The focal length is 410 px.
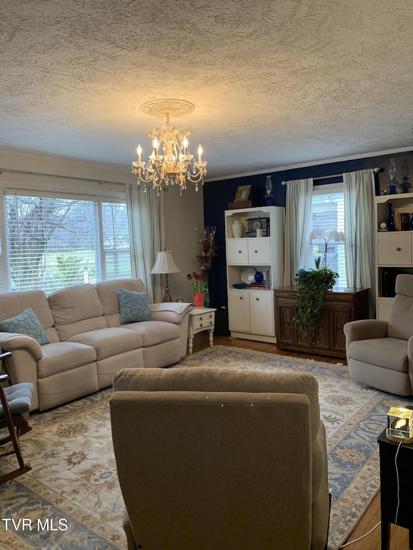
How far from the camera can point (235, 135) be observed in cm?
403

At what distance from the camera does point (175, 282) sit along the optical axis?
6418 mm

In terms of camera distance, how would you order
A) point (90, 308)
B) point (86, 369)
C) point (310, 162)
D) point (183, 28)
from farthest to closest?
point (310, 162) > point (90, 308) > point (86, 369) > point (183, 28)

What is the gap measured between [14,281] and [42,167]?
1313 mm

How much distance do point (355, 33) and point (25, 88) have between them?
199 centimetres

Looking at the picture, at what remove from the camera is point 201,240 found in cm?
673

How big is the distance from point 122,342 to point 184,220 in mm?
2761

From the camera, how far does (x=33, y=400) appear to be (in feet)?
11.8

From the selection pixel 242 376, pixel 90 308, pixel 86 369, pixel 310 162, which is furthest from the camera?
pixel 310 162

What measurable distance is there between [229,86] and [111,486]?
263cm

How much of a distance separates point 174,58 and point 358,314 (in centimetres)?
365

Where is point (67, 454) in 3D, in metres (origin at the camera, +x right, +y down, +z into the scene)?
(-0.98, 1.26, 2.91)

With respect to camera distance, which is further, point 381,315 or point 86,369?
point 381,315

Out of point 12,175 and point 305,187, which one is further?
point 305,187

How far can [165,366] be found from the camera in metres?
4.87

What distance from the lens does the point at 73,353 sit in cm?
388

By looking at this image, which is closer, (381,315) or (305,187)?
(381,315)

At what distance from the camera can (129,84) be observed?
2633mm

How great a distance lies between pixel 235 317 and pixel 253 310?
14.0 inches

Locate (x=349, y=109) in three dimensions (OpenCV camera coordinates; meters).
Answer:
(1.15, -1.32, 3.33)

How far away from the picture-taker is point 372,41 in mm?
2156

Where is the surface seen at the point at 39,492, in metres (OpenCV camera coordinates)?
(-0.99, 1.29, 2.45)

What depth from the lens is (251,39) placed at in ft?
6.85
